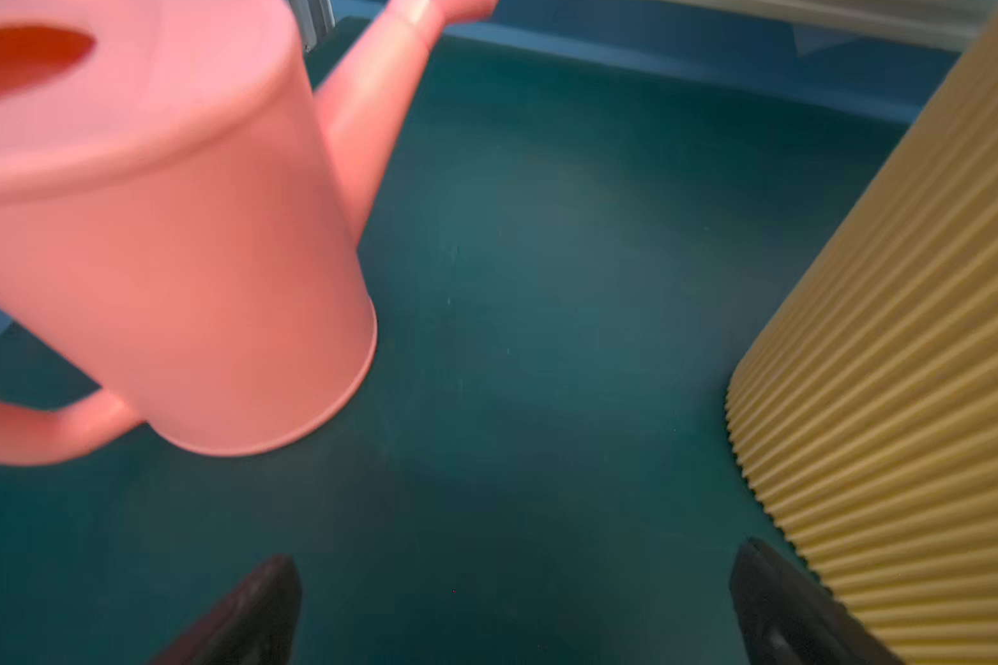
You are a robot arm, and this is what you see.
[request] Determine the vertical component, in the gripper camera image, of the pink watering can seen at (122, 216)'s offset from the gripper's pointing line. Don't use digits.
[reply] Up sixty-seven millimetres
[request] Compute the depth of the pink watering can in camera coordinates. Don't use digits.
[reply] Eighty-four millimetres
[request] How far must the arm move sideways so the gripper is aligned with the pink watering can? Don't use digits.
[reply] Left seventy-four millimetres
